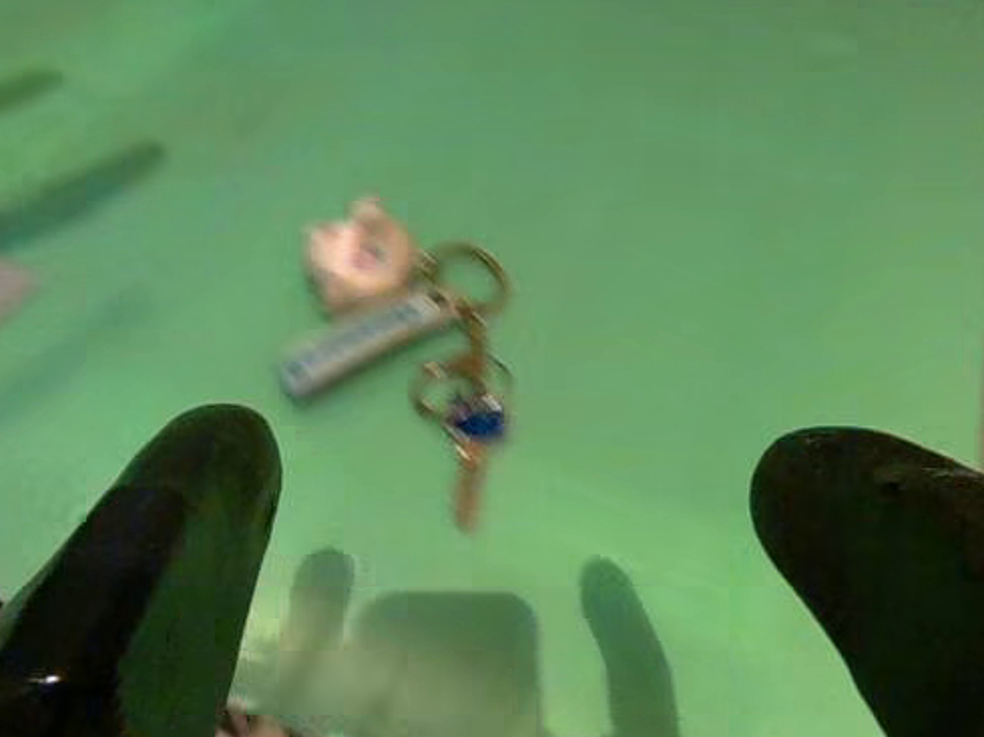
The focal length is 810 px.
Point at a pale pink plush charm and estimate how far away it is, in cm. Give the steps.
Location: (362, 256)
Endpoints: (313, 278), (406, 231)
Apparent size = √((406 - 313)² + (278 - 231)²) = 104 px
Real size ≈ 3.4 cm
Depth = focal length · real size / apparent size = 810 · 3.4 / 104 = 26.5 cm
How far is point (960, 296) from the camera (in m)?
0.314
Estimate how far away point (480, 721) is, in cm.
20.9
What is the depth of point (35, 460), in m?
0.244
